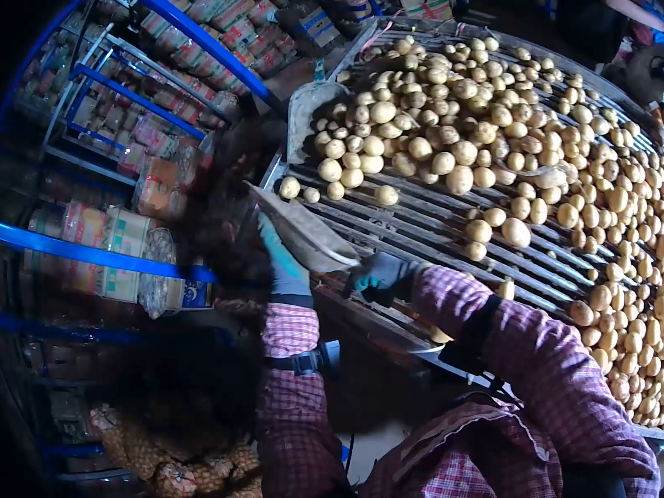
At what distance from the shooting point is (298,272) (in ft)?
1.364

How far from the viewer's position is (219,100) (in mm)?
2078

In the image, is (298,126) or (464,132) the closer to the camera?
(464,132)

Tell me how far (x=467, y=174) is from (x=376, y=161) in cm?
21.1

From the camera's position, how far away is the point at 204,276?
106.8 cm

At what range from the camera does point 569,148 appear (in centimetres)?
34.2

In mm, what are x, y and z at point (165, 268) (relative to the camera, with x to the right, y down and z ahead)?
(-718, 73, 925)

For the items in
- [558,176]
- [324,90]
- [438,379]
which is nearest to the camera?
[558,176]

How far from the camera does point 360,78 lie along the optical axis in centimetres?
65.7

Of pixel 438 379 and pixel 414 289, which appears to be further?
pixel 438 379

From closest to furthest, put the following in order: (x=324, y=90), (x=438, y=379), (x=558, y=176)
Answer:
(x=558, y=176), (x=324, y=90), (x=438, y=379)

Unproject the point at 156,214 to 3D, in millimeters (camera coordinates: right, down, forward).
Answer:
(-1154, -232, 1375)

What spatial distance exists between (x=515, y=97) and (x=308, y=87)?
21.08 inches

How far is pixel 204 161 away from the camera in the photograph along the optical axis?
65.98 inches

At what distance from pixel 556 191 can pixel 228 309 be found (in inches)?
60.86

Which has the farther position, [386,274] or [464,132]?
[464,132]

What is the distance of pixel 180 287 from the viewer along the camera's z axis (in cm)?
96.3

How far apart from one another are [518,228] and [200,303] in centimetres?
122.2

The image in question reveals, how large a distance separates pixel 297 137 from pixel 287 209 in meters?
0.240

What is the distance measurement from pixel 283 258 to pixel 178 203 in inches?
62.93

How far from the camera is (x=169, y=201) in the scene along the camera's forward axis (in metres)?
1.523

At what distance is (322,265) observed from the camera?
1.360 ft

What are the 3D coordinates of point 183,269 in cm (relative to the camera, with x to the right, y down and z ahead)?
(-64.5, 8.0, 97.0)
